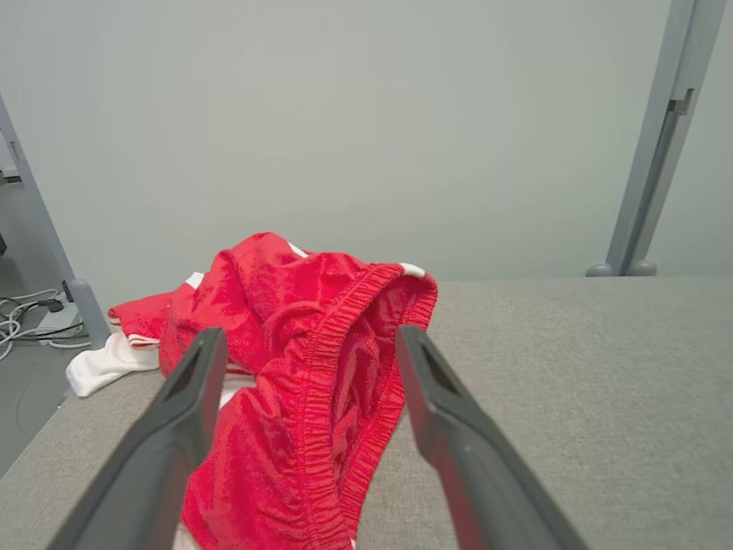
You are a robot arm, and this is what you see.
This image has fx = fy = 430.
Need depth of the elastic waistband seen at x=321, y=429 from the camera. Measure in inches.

8.2 in.

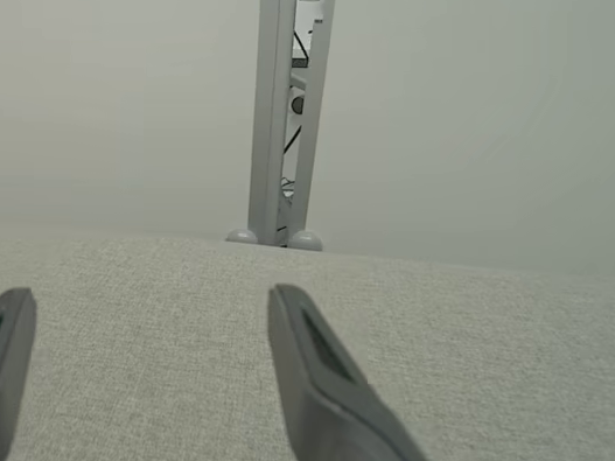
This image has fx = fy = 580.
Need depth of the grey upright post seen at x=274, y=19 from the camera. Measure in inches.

22.0 in.

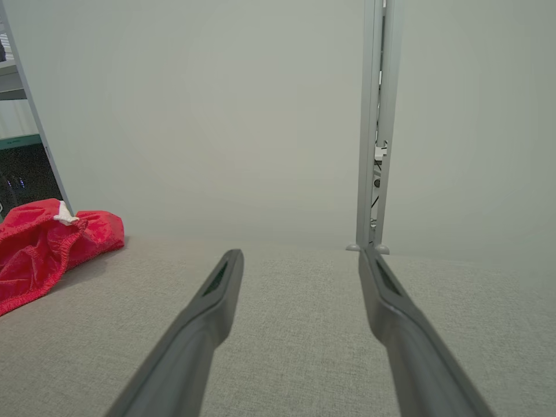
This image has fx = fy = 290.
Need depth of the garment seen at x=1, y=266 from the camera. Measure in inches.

13.9 in.

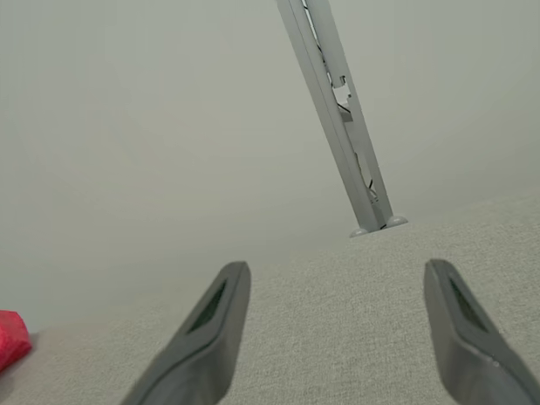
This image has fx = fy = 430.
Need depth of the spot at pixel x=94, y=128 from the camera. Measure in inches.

29.9 in.

